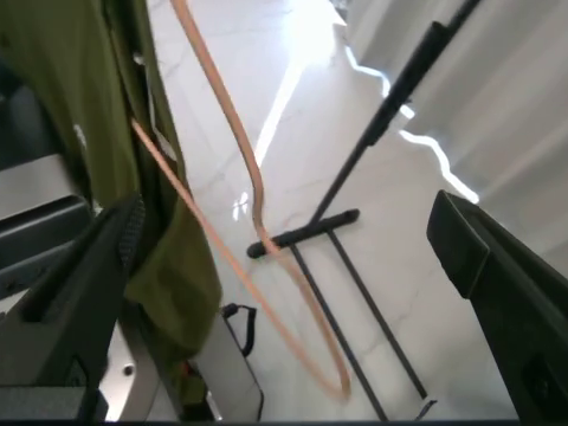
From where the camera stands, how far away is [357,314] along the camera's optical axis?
1.163m

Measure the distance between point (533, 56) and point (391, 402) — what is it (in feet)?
3.501

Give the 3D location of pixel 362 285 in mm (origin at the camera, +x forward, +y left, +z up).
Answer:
(1211, -243, -227)

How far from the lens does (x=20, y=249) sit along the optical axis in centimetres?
32.5

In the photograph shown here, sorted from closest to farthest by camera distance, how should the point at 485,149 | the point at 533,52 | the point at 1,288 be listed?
the point at 1,288, the point at 533,52, the point at 485,149

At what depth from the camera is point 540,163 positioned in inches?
47.66

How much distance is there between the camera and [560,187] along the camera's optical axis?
1.205 meters

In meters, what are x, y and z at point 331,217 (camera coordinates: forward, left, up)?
(1.278, -0.155, -0.014)

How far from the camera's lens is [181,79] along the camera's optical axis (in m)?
1.440

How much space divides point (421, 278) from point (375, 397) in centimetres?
41.5

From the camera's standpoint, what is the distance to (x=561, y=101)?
1.122 metres

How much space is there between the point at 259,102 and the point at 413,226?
734 millimetres

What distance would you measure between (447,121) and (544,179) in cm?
39.6

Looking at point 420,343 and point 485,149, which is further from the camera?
point 485,149

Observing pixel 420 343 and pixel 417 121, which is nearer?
pixel 420 343

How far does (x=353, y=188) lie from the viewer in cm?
138.9

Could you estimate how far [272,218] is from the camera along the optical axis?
4.108 feet

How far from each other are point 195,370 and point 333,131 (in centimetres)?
104.4

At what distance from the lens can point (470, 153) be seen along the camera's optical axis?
1417 mm

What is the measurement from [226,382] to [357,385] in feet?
1.524

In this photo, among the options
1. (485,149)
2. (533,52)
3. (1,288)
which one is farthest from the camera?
(485,149)

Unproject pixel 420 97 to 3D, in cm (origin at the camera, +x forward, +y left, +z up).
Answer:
(151.3, -52.5, 44.6)
